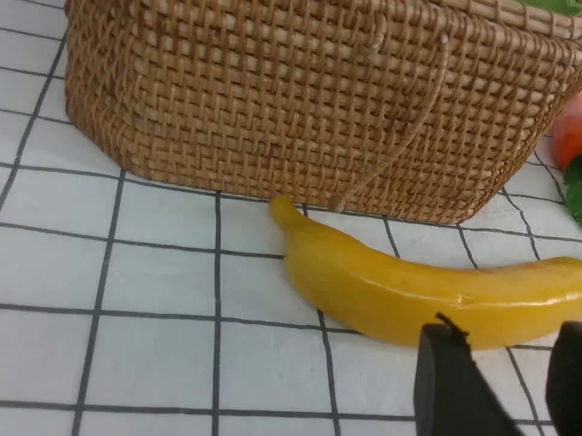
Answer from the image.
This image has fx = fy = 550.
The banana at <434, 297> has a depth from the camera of 22.7 centimetres.
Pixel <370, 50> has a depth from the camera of 22.4 centimetres.
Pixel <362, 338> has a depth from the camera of 25.0 centimetres.
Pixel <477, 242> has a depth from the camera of 32.6 centimetres.
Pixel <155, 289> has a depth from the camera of 23.7 centimetres.
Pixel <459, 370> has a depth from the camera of 9.5 centimetres.
